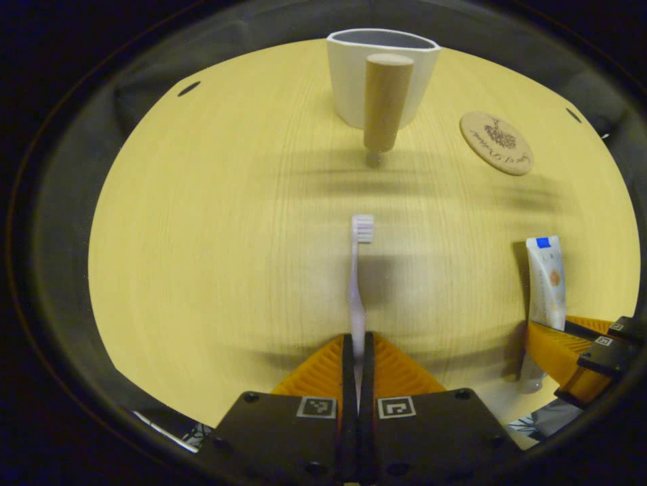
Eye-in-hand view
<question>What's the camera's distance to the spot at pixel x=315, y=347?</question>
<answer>It's roughly 13.9cm from the lens.</answer>
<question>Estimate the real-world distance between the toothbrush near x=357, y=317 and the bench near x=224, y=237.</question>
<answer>It comes to 12.7cm.</answer>
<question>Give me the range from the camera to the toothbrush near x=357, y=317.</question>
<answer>That's 13.8cm.</answer>
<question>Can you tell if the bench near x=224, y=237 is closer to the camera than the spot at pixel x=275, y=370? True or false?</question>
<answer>False.</answer>
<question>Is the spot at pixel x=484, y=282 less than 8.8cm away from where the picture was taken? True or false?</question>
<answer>False.</answer>
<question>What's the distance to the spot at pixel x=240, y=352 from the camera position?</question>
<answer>Roughly 14.6cm.</answer>
